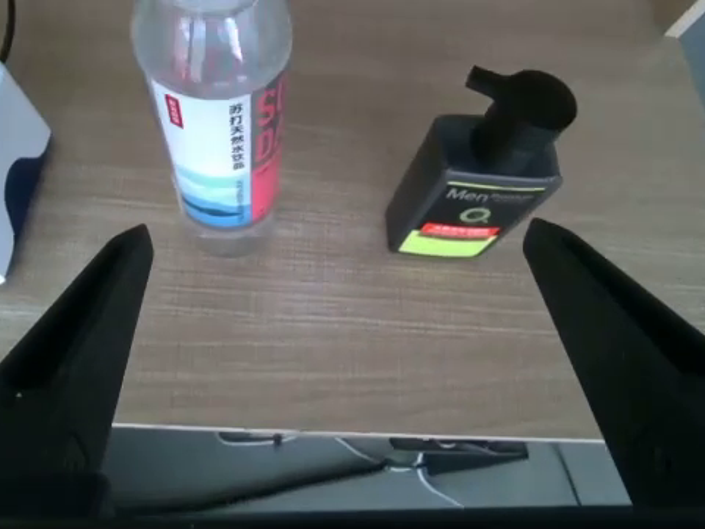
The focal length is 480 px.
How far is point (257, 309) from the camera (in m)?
0.310
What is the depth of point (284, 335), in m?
0.306
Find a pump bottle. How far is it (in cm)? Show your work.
Location: (476, 169)
Opposite edges: (424, 137), (543, 202)
Size in the image = √((543 - 424)² + (202 - 137)²) = 136 px
True size ≈ 6.9 cm
Distance = focal length × true size / size in the image = 480 × 6.9 / 136 = 24.4 cm
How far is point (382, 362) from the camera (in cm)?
30.8
